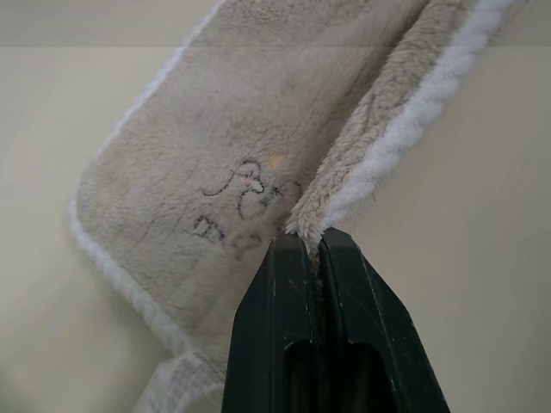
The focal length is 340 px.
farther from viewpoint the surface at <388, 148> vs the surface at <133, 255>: surface at <133, 255>
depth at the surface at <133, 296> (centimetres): 12.1
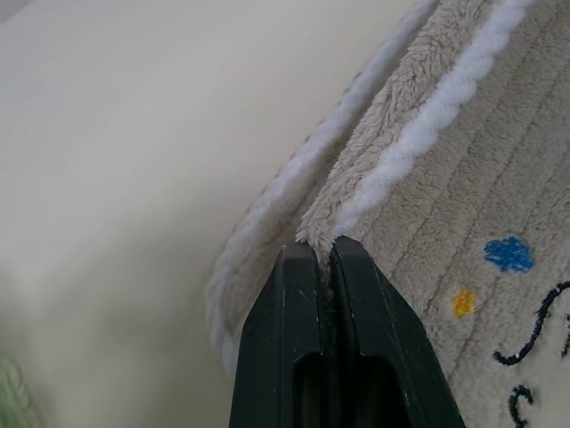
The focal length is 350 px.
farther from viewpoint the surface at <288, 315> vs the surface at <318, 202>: surface at <318, 202>
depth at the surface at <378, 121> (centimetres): 10.4
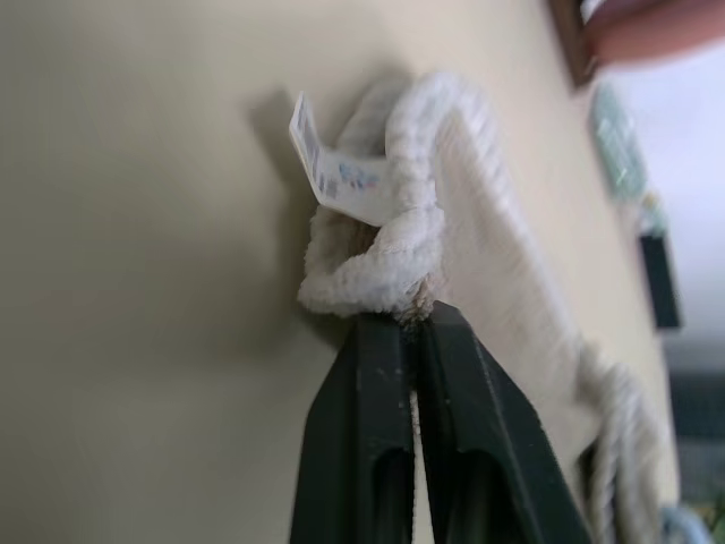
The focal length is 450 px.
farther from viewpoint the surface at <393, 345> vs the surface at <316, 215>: surface at <316, 215>
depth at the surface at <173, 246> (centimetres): 7.5
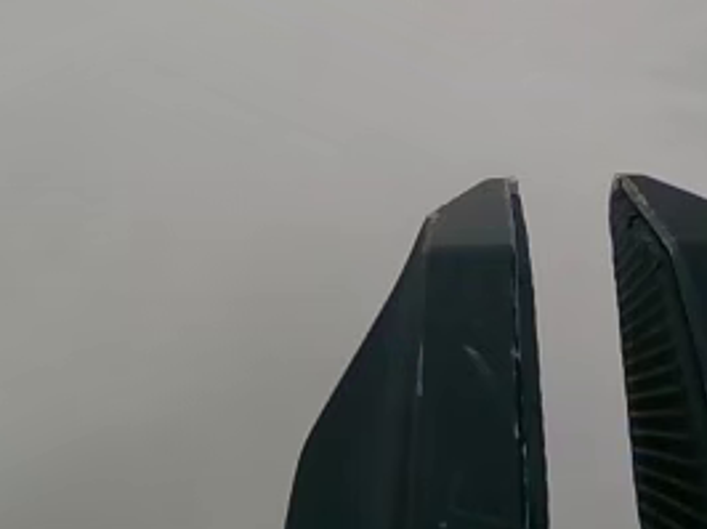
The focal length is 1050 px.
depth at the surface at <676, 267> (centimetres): 7.5
